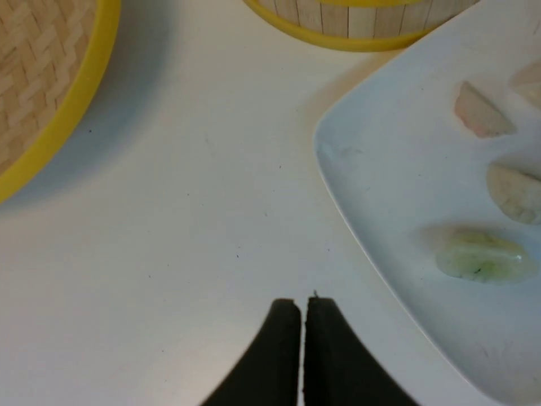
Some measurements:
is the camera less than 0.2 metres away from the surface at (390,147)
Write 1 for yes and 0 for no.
0
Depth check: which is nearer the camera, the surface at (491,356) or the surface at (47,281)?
the surface at (491,356)
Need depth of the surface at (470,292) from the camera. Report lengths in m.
0.324 metres
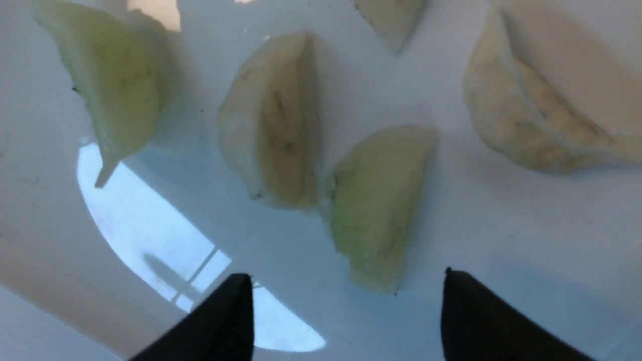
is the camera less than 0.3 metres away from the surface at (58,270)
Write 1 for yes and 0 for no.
1
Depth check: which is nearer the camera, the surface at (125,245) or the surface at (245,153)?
the surface at (245,153)
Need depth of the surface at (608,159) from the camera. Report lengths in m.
0.132 metres
